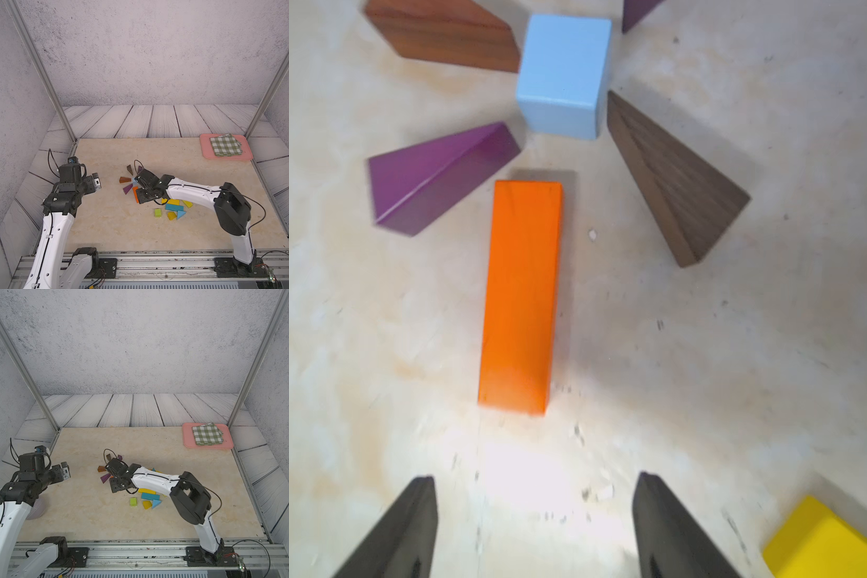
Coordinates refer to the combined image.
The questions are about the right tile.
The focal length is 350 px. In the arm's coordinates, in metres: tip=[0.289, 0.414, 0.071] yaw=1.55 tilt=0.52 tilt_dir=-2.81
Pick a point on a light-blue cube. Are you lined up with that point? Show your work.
Light-blue cube: at (562, 75)
Going straight down, the gripper lands at: (565, 413)
Error right in the image: about 0.001 m
Error up in the image: about 0.118 m
Image right, in the arm's axes = (cos(yaw), sin(yaw)) = (cos(1.55), sin(1.55)) = (0.021, 1.000)
Image up, in the arm's axes = (-sin(yaw), cos(yaw)) = (-1.000, 0.021)
Move = error right * image right + error up * image up = 0.001 * (0.021, 1.000) + 0.118 * (-1.000, 0.021) = (-0.118, 0.003) m
New position = tip + move = (0.289, 0.414) + (-0.118, 0.003) = (0.171, 0.417) m
Distance to move = sqrt((-0.118)^2 + 0.003^2) = 0.118 m
Lined up (within 0.02 m)? 0.118 >= 0.02, so no
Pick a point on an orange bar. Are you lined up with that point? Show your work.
Orange bar: at (520, 297)
Going straight down, the gripper lands at: (565, 413)
Error right in the image: about -0.016 m
Error up in the image: about 0.046 m
Image right, in the arm's axes = (cos(yaw), sin(yaw)) = (cos(1.55), sin(1.55)) = (0.021, 1.000)
Image up, in the arm's axes = (-sin(yaw), cos(yaw)) = (-1.000, 0.021)
Move = error right * image right + error up * image up = -0.016 * (0.021, 1.000) + 0.046 * (-1.000, 0.021) = (-0.046, -0.015) m
New position = tip + move = (0.289, 0.414) + (-0.046, -0.015) = (0.243, 0.399) m
Distance to move = sqrt((-0.046)^2 + (-0.015)^2) = 0.048 m
Lined up (within 0.02 m)? 0.048 >= 0.02, so no
